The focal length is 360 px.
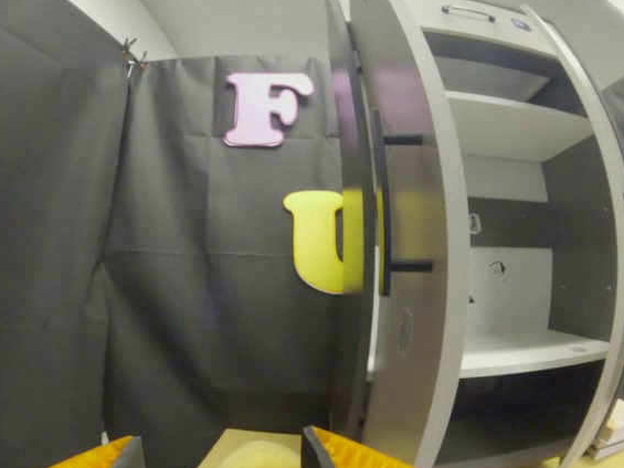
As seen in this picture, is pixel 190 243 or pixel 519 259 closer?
pixel 519 259

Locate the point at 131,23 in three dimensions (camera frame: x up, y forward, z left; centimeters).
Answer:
(166.3, 176.1, 106.4)

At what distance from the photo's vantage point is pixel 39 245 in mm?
636

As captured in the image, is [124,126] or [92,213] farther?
[124,126]

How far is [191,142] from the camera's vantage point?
102.5 cm

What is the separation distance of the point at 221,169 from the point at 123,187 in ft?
1.000

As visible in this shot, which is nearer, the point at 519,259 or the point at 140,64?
the point at 519,259

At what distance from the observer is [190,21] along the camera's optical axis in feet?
7.548

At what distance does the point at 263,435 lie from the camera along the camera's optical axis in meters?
0.845

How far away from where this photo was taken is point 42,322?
1.996 ft

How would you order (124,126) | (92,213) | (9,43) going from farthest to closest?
(124,126) → (92,213) → (9,43)

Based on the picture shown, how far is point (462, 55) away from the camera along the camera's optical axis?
60.0 centimetres

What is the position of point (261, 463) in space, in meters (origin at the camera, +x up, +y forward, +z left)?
(-0.477, 0.521, 0.064)

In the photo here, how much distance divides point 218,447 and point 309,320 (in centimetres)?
45.9

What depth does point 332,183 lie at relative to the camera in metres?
1.017

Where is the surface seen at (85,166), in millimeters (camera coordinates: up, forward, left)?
(235, 831, 621)

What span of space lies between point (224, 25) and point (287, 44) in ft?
1.869

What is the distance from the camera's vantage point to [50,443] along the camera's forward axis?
1.720 ft

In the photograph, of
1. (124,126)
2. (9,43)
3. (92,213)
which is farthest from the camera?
(124,126)

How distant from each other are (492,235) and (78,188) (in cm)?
106.2

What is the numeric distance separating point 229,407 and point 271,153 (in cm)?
86.0

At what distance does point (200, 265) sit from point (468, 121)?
0.774m

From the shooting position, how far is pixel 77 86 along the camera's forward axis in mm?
796
